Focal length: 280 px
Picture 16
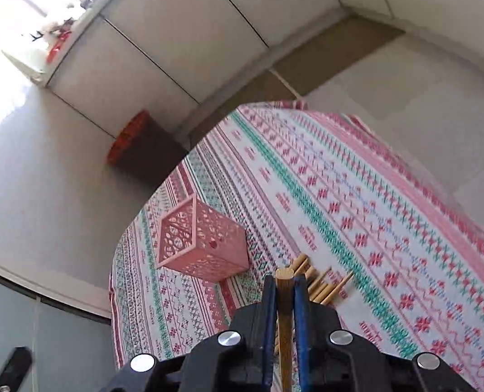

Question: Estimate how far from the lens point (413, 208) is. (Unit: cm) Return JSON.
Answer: {"answer_cm": 25.7}

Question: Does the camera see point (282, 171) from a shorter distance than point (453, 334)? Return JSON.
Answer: {"answer": false}

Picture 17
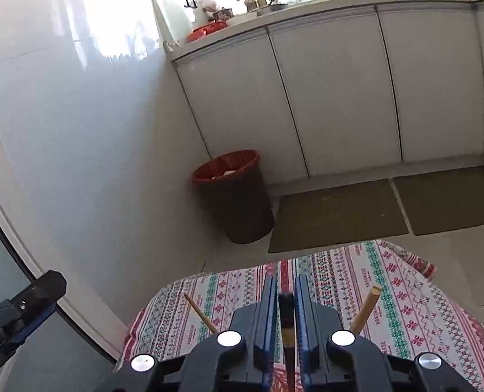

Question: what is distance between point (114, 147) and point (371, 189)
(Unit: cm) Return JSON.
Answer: {"answer_cm": 97.2}

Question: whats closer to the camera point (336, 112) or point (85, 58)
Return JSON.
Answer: {"answer": "point (85, 58)"}

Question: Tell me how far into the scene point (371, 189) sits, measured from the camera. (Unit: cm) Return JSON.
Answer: {"answer_cm": 108.1}

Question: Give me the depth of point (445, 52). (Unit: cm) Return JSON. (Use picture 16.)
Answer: {"answer_cm": 62.1}

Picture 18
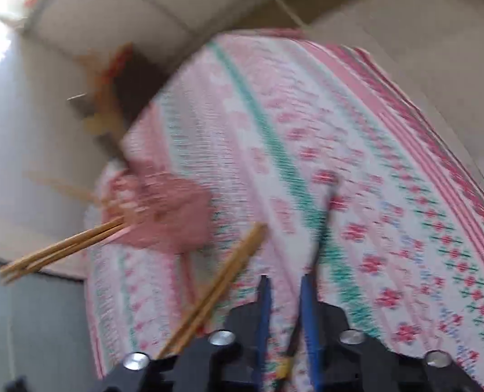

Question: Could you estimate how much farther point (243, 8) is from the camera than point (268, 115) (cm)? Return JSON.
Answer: {"answer_cm": 65.7}

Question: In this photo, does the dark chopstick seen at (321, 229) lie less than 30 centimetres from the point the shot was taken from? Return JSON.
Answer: {"answer": true}

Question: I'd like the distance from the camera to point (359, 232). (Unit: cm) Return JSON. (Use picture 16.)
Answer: {"answer_cm": 28.9}

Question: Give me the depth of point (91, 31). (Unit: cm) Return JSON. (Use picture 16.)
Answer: {"answer_cm": 87.9}

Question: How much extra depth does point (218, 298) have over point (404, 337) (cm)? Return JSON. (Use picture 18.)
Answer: {"answer_cm": 11.5}

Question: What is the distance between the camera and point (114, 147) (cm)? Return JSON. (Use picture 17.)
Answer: {"answer_cm": 72.5}

